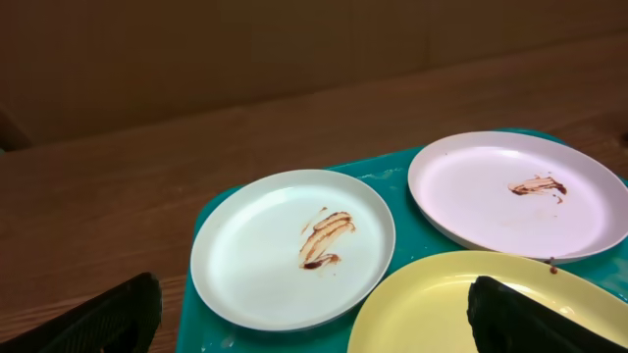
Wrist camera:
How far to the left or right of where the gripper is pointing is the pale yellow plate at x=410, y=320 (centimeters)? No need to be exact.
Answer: 7 cm right
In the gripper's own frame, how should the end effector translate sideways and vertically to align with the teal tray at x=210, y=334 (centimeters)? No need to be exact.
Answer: 8 cm left, 14 cm down
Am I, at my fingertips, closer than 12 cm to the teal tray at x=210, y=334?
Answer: no
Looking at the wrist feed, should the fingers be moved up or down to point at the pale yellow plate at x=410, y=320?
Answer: down
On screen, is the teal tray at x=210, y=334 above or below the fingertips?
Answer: below
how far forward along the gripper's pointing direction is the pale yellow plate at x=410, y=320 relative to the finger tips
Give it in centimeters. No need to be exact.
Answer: 9 cm
